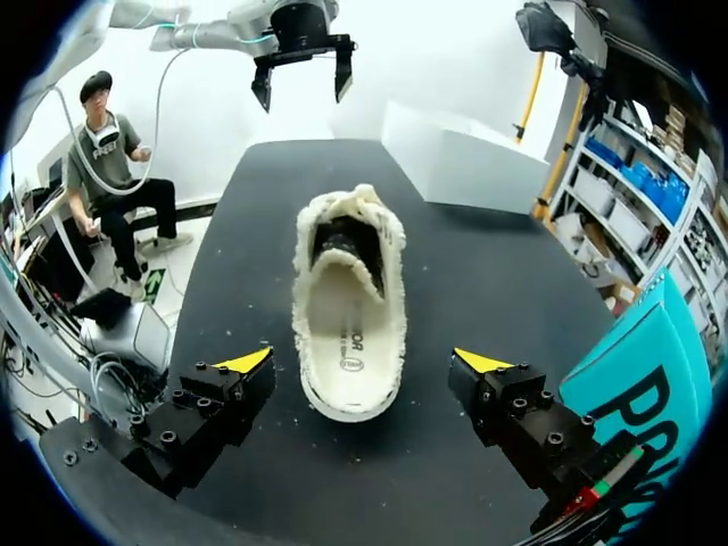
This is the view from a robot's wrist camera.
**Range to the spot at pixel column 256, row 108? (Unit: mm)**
1109 millimetres.

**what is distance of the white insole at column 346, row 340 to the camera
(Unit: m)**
0.183 metres.

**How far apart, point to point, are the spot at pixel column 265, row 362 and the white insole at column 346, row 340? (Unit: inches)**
3.8 inches.

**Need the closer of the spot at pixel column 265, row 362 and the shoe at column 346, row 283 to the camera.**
The spot at pixel column 265, row 362.

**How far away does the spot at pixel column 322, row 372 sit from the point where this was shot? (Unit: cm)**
15.2 centimetres.

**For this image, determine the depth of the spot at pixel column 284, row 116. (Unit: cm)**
119.2 centimetres.

